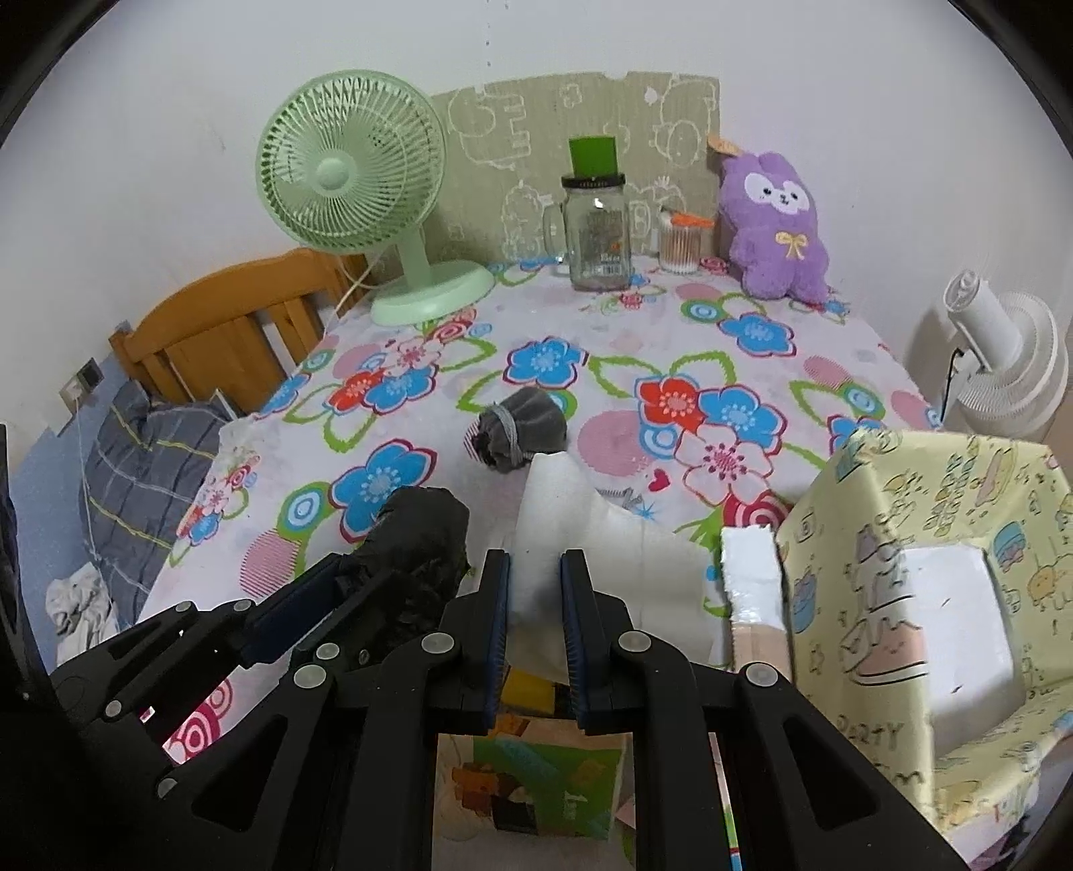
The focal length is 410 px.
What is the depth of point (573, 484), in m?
0.142
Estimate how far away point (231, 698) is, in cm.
17.5
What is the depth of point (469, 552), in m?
0.238
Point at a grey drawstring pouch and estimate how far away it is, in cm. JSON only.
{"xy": [520, 427], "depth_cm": 25.6}
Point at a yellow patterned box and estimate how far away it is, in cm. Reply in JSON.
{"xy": [843, 669], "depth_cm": 10.4}
